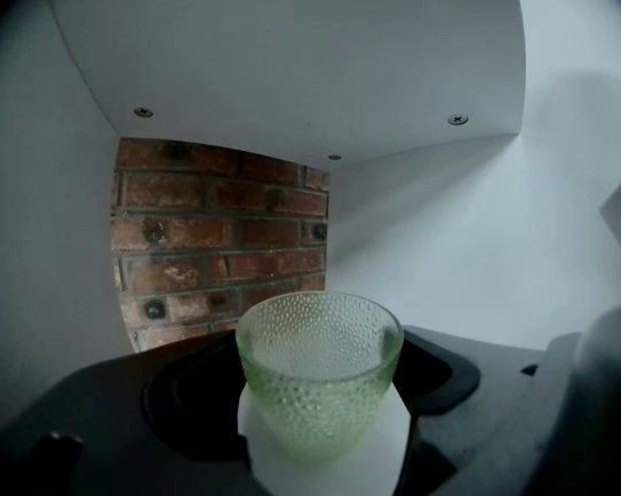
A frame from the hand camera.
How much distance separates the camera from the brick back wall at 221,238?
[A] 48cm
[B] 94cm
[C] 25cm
[C]
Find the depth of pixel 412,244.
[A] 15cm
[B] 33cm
[A]
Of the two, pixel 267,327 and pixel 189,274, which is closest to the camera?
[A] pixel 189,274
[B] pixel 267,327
[B]
